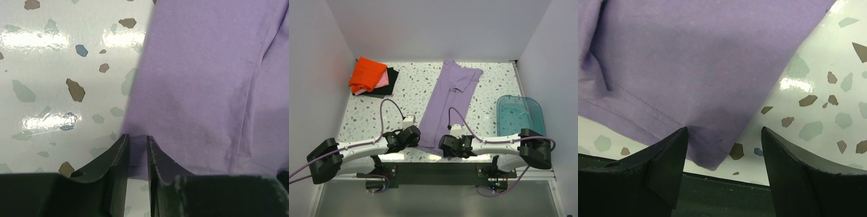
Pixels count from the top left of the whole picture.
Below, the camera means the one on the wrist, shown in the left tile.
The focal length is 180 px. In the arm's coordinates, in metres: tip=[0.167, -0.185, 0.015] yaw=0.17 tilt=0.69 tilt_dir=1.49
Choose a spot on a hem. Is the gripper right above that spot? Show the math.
Hem: at (190, 149)
Spot straight below the gripper: (136, 135)
Error right in the picture ~ 0.053 m
Error up in the picture ~ -0.017 m
Picture right, in the arm's axes = (cos(yaw), sin(yaw)) = (cos(0.17), sin(0.17)) = (0.986, 0.169)
Picture up, in the arm's axes = (-sin(yaw), cos(yaw)) = (-0.169, 0.986)
Move = error right * picture right + error up * picture up = 0.053 * (0.986, 0.169) + (-0.017) * (-0.169, 0.986) = (0.055, -0.008) m
Target = tip + move = (0.167, -0.185) + (0.055, -0.008) = (0.222, -0.193) m
Length of the move = sqrt(0.055**2 + (-0.008)**2) = 0.056 m
Lined up (within 0.02 m)? 0.056 >= 0.02, so no
